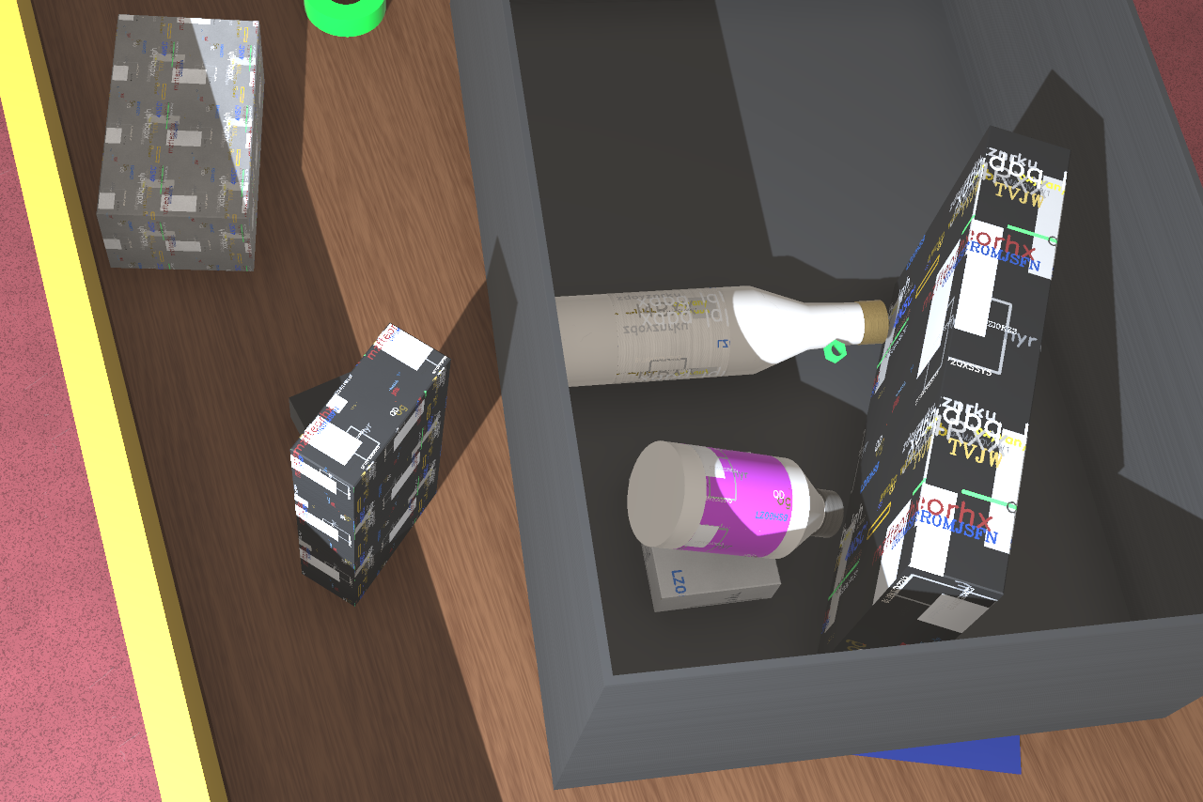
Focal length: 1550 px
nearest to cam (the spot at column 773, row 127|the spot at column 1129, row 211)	the spot at column 1129, row 211
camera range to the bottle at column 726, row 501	35.7 in
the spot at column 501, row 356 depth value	40.4 in
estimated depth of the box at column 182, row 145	40.0 in
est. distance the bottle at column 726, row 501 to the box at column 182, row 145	16.9 in
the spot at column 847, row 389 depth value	42.3 in
